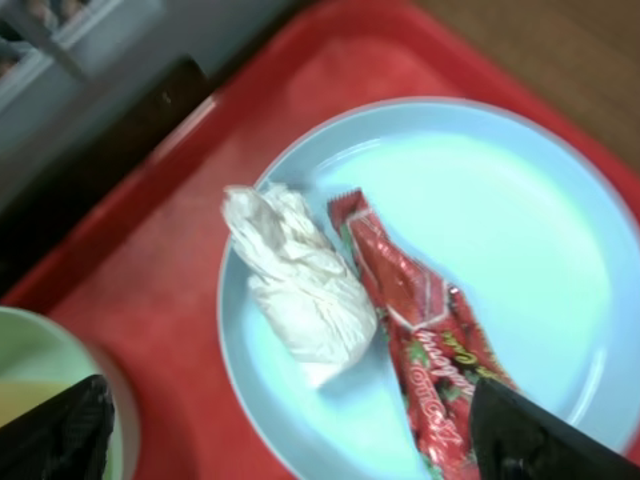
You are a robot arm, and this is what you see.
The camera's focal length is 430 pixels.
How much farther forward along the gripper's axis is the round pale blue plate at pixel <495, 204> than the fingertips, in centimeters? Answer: 12.3 cm.
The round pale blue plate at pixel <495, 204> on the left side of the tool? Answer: No.
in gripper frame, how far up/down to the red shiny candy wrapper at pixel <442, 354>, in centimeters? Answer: 5.3 cm down.
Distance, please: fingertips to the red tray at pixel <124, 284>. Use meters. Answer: 0.150 m.
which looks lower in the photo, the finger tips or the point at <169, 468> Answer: The point at <169, 468>.
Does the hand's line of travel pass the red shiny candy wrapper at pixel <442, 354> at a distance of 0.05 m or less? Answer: No.
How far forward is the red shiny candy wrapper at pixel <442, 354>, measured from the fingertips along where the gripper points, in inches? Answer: 3.1 in.
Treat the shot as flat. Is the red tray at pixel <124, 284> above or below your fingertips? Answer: Above.
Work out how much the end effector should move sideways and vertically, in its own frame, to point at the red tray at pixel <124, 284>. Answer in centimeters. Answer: 8.5 cm left, then 4.1 cm down.
